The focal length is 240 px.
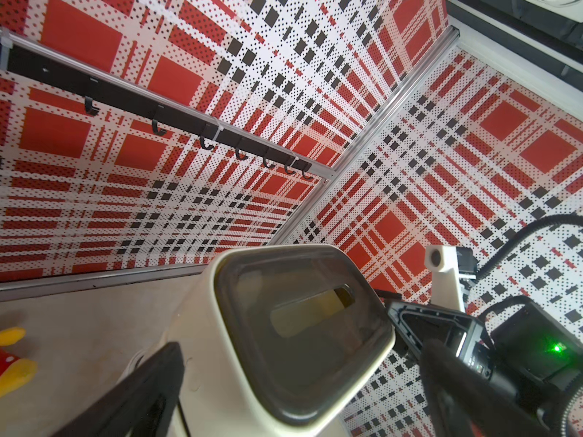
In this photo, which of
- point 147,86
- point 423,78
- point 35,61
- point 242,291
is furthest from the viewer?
point 423,78

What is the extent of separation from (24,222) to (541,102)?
1087 millimetres

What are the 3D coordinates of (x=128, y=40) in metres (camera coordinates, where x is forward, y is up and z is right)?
(0.329, 0.219, -0.215)

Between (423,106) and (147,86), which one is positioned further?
(423,106)

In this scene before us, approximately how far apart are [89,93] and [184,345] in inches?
13.27

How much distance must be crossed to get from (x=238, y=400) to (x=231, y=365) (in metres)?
0.01

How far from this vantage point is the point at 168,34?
345mm

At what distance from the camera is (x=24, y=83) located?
1.038 ft

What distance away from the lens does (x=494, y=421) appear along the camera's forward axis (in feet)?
0.19

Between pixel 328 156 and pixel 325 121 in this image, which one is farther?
pixel 328 156

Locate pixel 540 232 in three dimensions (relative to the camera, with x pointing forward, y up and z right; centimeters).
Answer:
(52.8, -2.8, 55.9)

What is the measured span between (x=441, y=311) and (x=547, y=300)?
519 mm

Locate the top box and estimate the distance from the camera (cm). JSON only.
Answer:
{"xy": [236, 341], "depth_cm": 13.7}

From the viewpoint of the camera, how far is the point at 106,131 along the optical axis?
1.342ft

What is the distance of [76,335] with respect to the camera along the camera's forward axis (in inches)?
20.34

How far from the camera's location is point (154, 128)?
1.266ft

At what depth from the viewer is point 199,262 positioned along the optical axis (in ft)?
2.81

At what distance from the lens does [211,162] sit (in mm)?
571
